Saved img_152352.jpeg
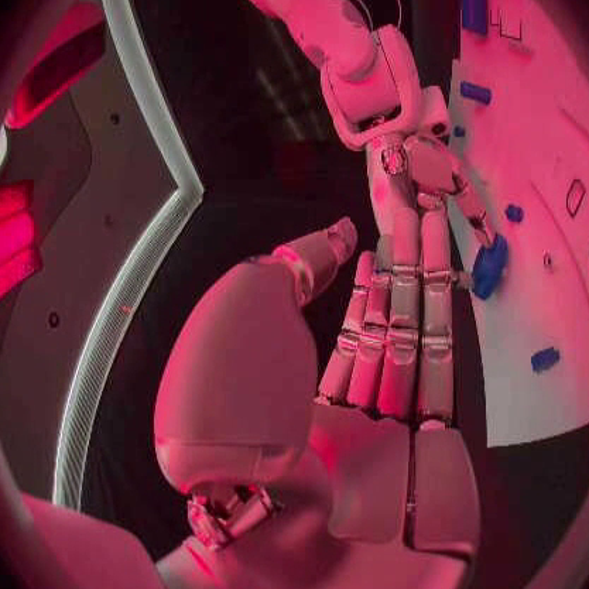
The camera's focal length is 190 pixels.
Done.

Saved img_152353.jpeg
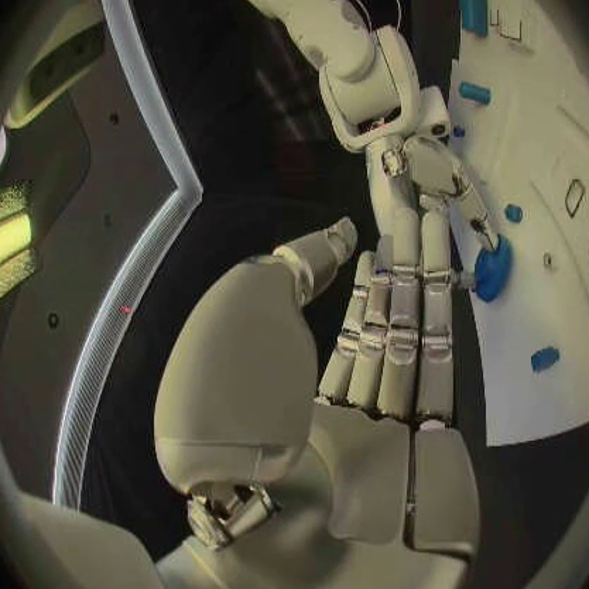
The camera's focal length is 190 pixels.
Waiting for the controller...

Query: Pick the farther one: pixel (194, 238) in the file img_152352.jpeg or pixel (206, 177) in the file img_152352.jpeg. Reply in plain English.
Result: Pixel (206, 177) in the file img_152352.jpeg is farther.
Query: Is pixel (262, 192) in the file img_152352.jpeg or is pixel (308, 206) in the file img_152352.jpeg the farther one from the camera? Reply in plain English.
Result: Pixel (262, 192) in the file img_152352.jpeg.
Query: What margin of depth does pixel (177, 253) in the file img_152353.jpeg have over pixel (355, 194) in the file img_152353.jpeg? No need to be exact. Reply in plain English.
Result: I'd say 466 millimeters.
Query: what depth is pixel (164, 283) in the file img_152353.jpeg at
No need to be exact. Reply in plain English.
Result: Maybe 1269 millimeters.
